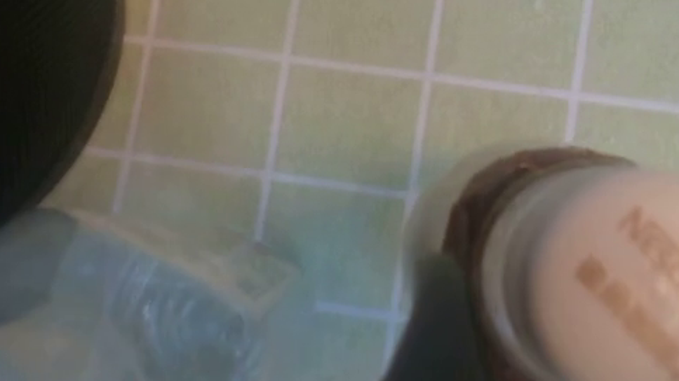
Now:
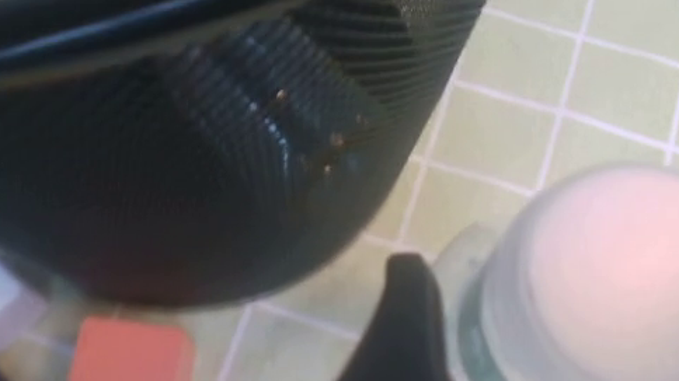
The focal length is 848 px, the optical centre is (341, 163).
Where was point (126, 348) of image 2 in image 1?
out of view
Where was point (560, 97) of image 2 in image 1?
out of view
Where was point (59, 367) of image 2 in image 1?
out of view
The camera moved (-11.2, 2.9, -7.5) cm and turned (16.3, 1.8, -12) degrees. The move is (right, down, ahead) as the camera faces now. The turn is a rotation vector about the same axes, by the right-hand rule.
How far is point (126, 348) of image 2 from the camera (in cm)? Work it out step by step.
Same point in image 1: out of view, so can't triangulate
Depth ≈ 30.8 cm
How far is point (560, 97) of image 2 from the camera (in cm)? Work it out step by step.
Same point in image 1: out of view, so can't triangulate
Depth ≈ 38.1 cm
